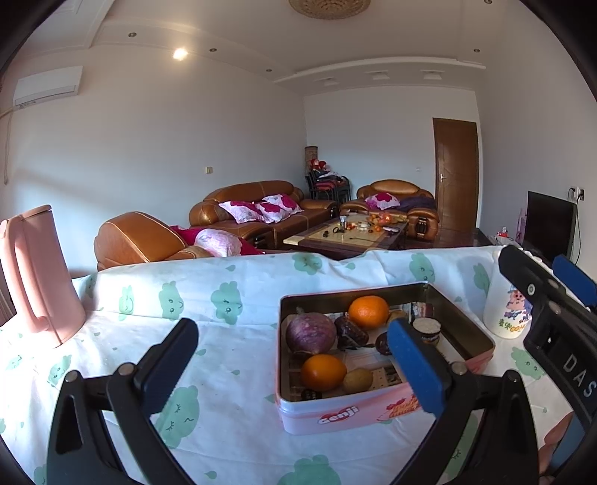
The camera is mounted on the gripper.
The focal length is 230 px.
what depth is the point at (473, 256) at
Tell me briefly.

Looking through the camera, the point at (473, 256) is about 30.6 cm away.

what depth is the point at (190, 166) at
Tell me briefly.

Looking through the camera, the point at (190, 166) is about 243.2 cm away.

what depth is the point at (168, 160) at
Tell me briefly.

Looking through the camera, the point at (168, 160) is about 217.2 cm away.

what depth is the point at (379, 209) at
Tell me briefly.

Looking through the camera, the point at (379, 209) is about 324.8 cm away.

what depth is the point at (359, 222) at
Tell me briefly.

Looking through the camera, the point at (359, 222) is about 215.7 cm away.

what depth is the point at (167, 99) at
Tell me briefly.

Looking through the camera, the point at (167, 99) is about 192.1 cm away.

